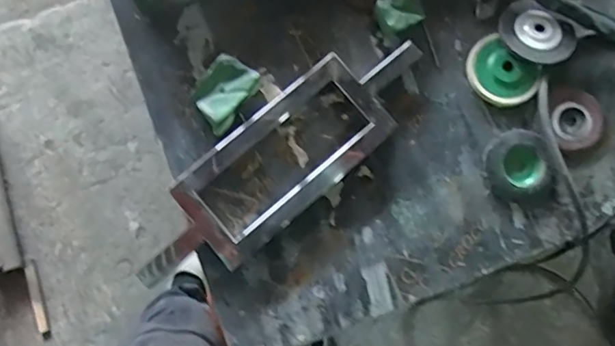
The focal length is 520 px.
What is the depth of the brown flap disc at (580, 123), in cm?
67.7
